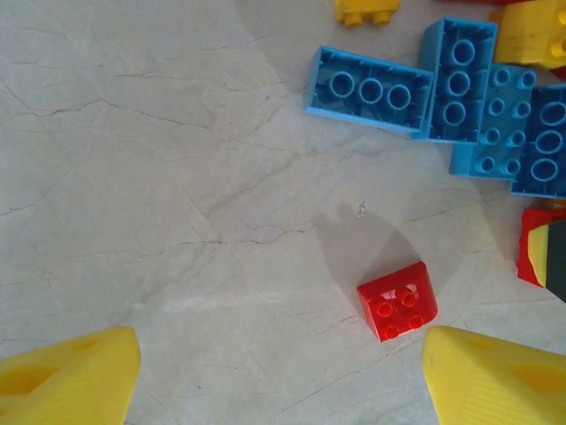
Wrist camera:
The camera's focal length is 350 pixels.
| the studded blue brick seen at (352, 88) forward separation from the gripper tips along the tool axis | 12.4 centimetres |
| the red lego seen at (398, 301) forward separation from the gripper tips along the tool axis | 9.5 centimetres |
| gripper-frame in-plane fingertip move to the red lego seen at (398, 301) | right 7.2 centimetres / down 6.6 centimetres |
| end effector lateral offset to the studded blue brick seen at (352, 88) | right 3.9 centimetres |
